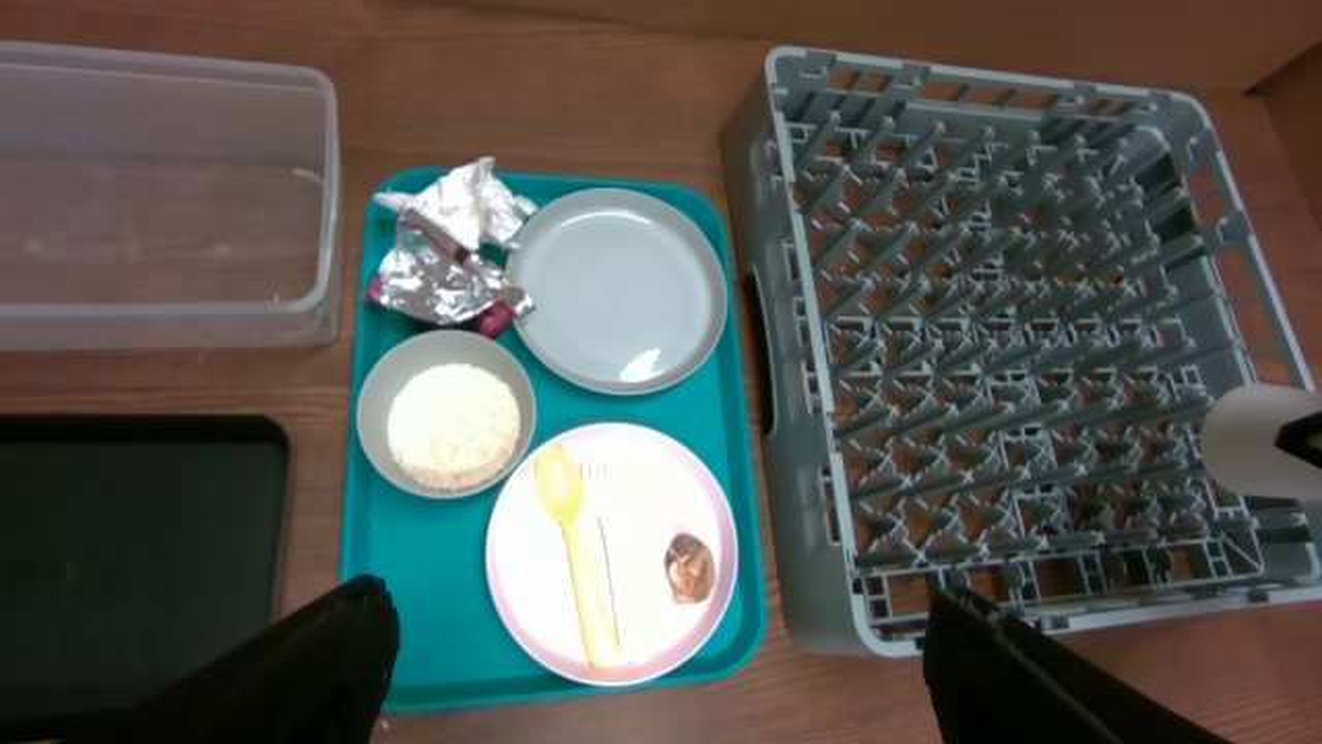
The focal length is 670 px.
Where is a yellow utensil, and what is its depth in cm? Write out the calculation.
Position in the image: (575, 563)
Edges: (550, 446), (602, 666)
Span in the image = sqrt((602 - 550)^2 + (666 - 446)^2) = 226 px
True span ≈ 16.1 cm
Distance = focal length * true span / span in the image = 670 * 16.1 / 226 = 47.7 cm
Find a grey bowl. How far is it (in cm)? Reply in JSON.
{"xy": [445, 416], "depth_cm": 50.2}
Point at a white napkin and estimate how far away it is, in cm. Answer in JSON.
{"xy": [465, 205], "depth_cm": 53.0}
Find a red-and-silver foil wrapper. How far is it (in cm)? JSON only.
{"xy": [436, 284], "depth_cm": 50.7}
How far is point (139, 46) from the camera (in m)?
0.550
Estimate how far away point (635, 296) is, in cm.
57.7
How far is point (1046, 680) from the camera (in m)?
0.068
